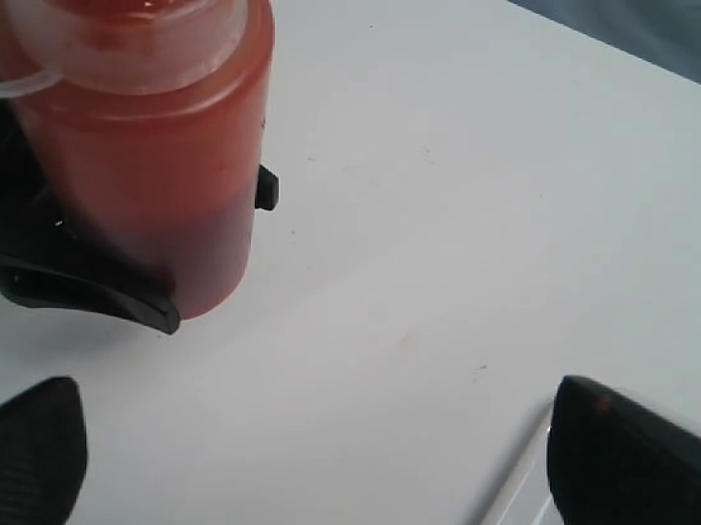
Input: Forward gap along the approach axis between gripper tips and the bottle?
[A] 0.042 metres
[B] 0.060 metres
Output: B
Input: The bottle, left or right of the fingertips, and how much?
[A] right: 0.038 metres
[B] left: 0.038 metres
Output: B
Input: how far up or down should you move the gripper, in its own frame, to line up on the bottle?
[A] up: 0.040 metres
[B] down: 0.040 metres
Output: A
